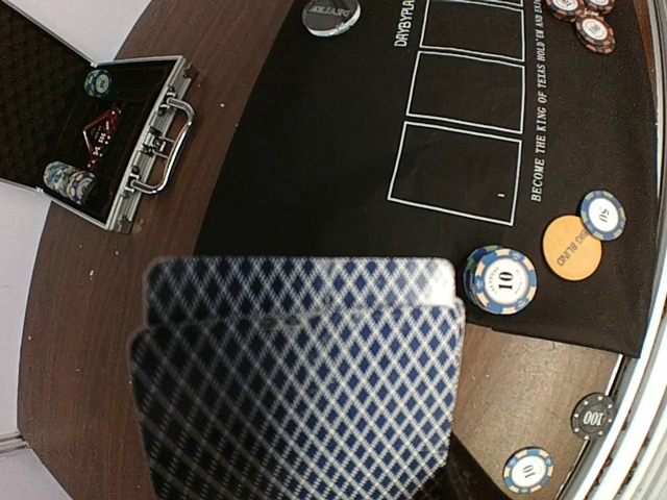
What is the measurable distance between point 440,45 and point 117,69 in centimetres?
40.6

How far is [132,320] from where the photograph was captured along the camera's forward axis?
0.319m

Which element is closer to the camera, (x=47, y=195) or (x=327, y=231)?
(x=327, y=231)

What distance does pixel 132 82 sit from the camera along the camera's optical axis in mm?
348

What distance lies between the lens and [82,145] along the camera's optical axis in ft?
1.253

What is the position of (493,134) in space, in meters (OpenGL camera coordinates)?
(0.118, 0.099, -0.247)

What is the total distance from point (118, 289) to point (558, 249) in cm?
42.0

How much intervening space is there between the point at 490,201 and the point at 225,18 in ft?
1.237

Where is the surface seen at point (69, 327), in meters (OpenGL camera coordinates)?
(-0.355, -0.087, -0.352)

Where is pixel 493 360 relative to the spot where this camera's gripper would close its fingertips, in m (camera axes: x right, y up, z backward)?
(0.107, -0.020, -0.137)

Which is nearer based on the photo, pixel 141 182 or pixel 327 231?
pixel 327 231

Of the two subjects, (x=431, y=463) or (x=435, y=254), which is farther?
(x=435, y=254)

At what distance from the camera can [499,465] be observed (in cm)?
21.7

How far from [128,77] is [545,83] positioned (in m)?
0.470

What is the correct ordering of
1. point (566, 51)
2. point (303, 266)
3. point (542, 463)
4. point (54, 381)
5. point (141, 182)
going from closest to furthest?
point (303, 266), point (542, 463), point (566, 51), point (141, 182), point (54, 381)

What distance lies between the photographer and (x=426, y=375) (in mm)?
63

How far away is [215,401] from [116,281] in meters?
0.368

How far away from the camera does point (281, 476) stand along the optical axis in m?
0.053

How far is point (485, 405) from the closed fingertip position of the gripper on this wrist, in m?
0.177

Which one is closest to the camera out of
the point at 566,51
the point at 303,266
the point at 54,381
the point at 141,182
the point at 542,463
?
the point at 303,266

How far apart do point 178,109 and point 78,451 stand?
18.15 inches

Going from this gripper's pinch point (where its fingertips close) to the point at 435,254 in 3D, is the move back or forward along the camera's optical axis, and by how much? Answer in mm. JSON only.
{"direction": "forward", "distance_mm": 154}

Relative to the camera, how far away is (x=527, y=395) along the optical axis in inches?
8.65

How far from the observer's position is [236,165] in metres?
0.294

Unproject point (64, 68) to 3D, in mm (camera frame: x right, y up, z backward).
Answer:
(-388, 266, -328)

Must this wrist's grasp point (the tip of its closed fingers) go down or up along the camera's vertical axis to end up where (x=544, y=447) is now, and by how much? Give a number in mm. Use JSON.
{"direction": "down", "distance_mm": 90}

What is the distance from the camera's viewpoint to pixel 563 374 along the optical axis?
0.704 feet
